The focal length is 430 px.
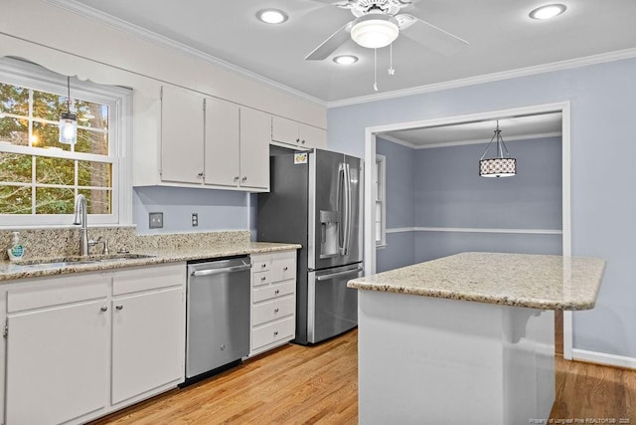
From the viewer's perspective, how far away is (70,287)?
7.34ft

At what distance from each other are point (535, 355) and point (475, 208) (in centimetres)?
544

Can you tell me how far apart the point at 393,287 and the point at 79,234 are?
7.15 feet

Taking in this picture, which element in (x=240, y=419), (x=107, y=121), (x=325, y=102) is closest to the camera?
(x=240, y=419)

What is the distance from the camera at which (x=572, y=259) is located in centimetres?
254

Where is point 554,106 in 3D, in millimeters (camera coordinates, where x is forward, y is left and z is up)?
(3590, -1956, 881)

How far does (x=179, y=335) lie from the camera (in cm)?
282

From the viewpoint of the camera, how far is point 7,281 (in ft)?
6.54

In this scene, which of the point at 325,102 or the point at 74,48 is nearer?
the point at 74,48

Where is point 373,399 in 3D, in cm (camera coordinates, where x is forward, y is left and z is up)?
(183, -23, -79)

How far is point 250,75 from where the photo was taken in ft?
12.6

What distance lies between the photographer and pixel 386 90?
171 inches

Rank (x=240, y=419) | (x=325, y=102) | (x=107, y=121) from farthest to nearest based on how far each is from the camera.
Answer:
(x=325, y=102) → (x=107, y=121) → (x=240, y=419)

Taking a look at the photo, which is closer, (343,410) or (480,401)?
(480,401)

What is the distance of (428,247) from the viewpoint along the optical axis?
7520mm

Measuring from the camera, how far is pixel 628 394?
2812 millimetres

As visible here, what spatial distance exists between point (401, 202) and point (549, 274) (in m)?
5.16

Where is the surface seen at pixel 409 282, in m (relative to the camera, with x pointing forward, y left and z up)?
(1.78, -0.38, -0.29)

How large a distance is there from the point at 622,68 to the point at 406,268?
2.61m

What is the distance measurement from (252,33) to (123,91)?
1.05 metres

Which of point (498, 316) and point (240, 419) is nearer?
point (498, 316)

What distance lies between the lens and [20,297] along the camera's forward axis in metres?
2.05

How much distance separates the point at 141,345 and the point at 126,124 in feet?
5.23
